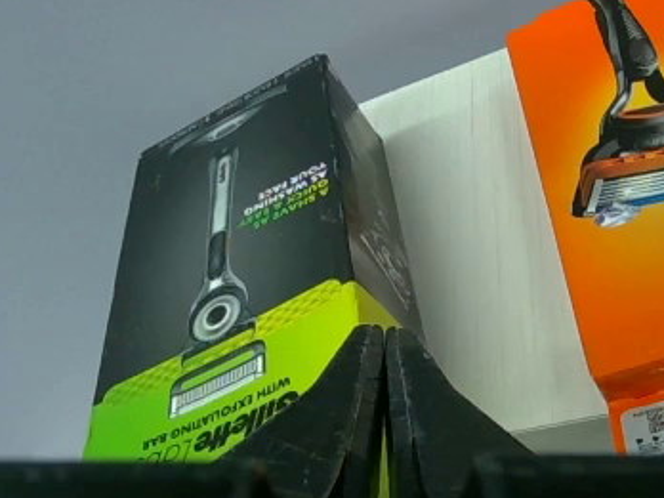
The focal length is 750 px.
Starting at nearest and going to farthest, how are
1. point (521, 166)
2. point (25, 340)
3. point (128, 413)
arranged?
point (128, 413) → point (521, 166) → point (25, 340)

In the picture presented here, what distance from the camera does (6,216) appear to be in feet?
1.739

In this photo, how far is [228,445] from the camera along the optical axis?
203 millimetres

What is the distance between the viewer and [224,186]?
286mm

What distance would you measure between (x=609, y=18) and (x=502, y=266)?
11.0 centimetres

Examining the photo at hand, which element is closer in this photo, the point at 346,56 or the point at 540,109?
the point at 540,109

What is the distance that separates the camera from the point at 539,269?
256 mm

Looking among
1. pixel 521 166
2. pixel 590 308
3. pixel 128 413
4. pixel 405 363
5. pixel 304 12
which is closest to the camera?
pixel 405 363

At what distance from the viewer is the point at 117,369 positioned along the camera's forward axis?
0.248m

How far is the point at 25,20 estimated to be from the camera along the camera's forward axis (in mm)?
406

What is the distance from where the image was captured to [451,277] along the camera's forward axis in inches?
10.92

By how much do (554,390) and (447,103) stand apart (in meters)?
0.167

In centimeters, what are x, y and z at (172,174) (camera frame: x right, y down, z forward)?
(-6.5, -3.1, 31.5)

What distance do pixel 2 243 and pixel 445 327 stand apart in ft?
1.313

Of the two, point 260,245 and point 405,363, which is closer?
point 405,363

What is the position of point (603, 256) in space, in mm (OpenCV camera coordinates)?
(80, 2, 216)

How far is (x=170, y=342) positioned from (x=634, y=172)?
0.156 meters

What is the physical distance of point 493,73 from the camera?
0.342 meters

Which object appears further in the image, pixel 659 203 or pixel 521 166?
pixel 521 166

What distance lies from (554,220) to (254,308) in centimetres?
9.8

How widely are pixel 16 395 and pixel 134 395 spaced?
55.1 centimetres

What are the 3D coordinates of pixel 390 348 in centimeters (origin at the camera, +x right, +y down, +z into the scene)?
(1.0, 1.7, 12.6)

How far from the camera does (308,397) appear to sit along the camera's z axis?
10.3cm
